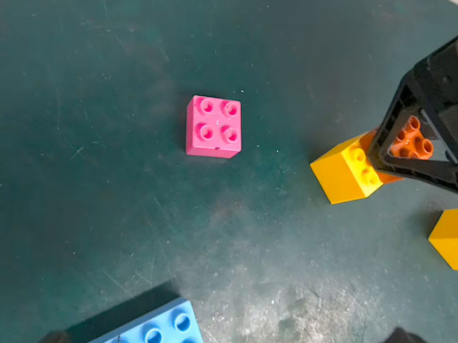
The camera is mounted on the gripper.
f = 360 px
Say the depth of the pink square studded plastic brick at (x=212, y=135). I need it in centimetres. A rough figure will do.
22 cm
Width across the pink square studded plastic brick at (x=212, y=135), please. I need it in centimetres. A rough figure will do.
3 cm
